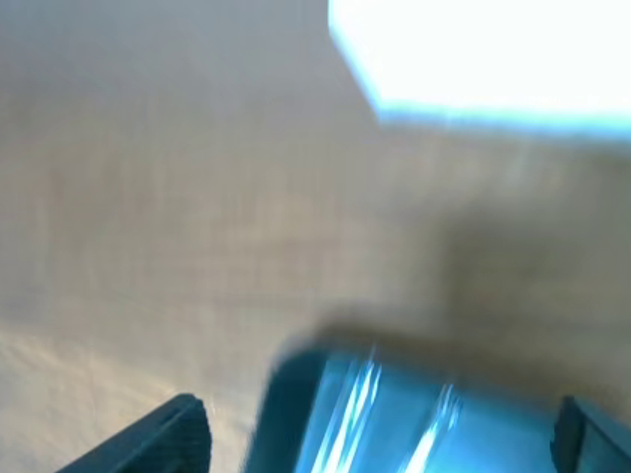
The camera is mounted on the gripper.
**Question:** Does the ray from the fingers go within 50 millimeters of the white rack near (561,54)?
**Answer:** No

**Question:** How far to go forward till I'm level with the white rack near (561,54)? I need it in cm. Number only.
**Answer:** 18.4

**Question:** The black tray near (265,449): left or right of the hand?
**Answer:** left

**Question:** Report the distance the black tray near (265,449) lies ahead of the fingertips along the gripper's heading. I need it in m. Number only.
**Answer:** 0.089

